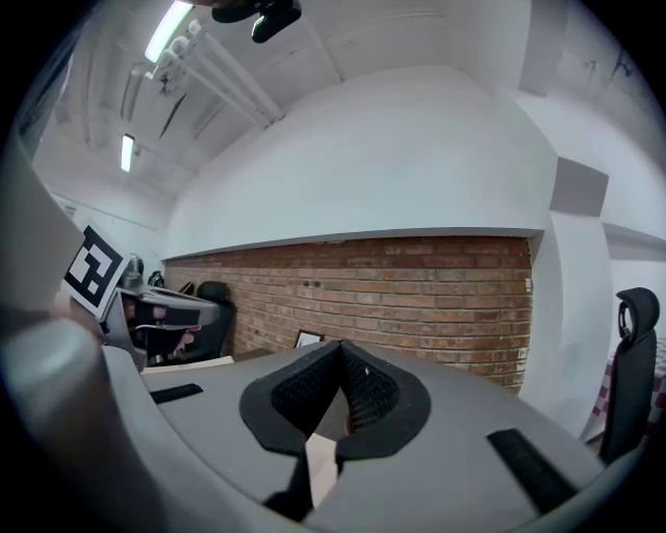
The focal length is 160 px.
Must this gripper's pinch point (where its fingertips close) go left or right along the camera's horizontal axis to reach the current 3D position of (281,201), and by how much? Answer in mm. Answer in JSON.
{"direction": "left", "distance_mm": 350}

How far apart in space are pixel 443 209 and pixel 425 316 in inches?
17.26

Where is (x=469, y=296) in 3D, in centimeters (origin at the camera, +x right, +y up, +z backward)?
(53.5, -12.7, -53.9)

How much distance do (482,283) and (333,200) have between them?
0.762 metres

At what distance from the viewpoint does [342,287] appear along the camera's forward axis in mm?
766

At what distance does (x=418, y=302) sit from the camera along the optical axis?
620mm

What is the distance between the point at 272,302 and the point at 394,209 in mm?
865

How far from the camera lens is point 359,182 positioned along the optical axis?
0.677 m

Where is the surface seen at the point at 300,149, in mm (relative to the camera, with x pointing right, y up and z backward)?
(-281, 797, -912)

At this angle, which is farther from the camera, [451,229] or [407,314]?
[407,314]

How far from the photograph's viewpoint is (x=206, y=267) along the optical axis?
1406 millimetres

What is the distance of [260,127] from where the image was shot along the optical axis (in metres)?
1.284

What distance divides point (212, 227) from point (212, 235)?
10.6 centimetres

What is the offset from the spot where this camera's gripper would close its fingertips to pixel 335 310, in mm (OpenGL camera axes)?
(-21, -171, -652)

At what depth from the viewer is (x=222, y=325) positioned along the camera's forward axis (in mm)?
966

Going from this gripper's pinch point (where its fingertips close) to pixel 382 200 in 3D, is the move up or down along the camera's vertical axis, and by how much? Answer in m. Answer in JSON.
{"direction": "up", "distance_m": 0.326}

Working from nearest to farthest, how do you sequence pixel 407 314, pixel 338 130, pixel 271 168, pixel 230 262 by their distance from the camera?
pixel 407 314 → pixel 338 130 → pixel 271 168 → pixel 230 262

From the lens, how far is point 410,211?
56.4 centimetres

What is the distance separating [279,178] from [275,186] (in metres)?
0.066

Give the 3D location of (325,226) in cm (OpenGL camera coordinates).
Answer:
(-7.3, 18.0, -70.7)

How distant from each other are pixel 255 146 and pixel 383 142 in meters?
1.331

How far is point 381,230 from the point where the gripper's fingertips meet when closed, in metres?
0.558

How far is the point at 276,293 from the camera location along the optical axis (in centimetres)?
92.8

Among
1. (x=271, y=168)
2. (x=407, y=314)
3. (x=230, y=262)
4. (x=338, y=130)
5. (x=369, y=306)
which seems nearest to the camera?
(x=407, y=314)

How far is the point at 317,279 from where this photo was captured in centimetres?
82.9

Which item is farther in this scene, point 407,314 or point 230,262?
point 230,262

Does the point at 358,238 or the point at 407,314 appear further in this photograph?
the point at 358,238
